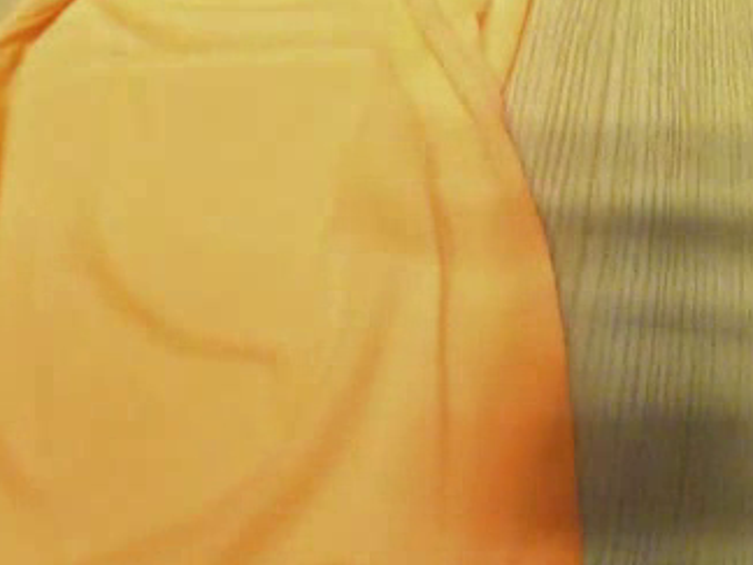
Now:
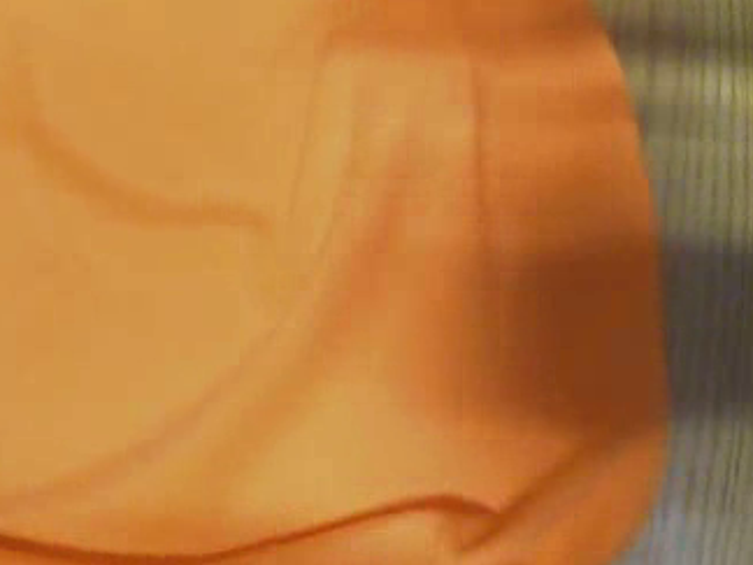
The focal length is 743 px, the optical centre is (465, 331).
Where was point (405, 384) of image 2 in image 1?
[370, 489]
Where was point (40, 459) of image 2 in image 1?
[83, 529]
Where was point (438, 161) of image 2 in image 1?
[406, 319]
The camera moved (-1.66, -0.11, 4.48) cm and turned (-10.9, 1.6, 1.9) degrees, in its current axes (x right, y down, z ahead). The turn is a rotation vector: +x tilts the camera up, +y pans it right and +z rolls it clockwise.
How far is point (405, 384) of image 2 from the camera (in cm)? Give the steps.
In image 1: (370, 489)
Lens distortion: too large to triangulate
Estimated depth: about 14.1 cm
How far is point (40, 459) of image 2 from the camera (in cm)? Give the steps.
In image 1: (83, 529)
Lens distortion: too large to triangulate
Estimated depth: about 14.3 cm
